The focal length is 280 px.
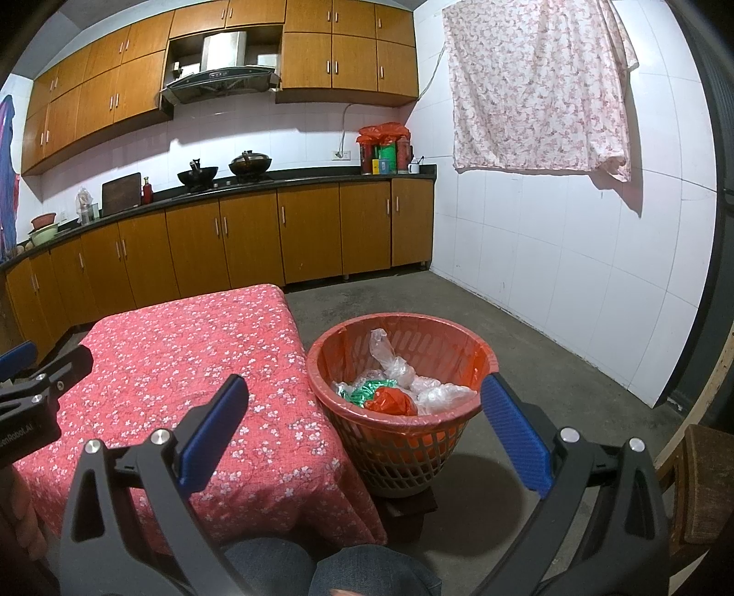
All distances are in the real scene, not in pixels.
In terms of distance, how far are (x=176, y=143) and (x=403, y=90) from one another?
1834 millimetres

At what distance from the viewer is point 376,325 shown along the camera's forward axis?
50.8 centimetres

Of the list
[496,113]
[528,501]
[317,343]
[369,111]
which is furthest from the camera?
[369,111]

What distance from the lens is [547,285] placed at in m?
1.23

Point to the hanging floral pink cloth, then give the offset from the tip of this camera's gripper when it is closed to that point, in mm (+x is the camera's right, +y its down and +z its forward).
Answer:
[537, 87], offset (830, -1063, 753)

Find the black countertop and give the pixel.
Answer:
(230, 188)

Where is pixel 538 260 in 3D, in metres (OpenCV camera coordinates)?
(0.896, -0.200, 1.261)

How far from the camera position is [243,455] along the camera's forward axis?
9.13 inches

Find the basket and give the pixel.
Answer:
(464, 415)

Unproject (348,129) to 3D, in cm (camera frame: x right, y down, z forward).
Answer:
(-15.1, -144.8, 209.2)

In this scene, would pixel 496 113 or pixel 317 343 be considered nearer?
pixel 317 343

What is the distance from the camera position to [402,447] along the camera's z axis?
32.1 cm

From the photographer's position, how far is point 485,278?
168.9 centimetres

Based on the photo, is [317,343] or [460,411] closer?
[460,411]

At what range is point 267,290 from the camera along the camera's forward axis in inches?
25.16

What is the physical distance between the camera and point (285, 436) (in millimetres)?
259

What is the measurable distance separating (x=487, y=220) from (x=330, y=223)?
3.325 ft

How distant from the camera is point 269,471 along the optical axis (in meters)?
0.22

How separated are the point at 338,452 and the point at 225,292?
1.724ft

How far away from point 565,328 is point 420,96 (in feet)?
6.51
